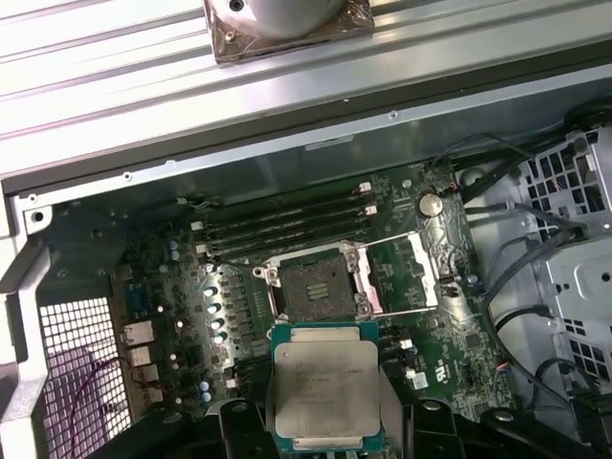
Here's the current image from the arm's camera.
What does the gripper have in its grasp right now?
It is holding a square computer processor with a silvery metal top and a green edge.
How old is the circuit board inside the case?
I can't tell the board's age from this photo.
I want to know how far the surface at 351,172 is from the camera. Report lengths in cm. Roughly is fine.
33
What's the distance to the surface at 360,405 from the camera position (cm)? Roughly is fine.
15
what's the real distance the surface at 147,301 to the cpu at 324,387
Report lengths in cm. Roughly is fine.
23
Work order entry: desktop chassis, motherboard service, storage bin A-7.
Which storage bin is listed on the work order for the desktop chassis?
The work order lists storage bin A-7.
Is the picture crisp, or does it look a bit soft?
It looks a bit soft, with fine details on the board somewhat blurred.
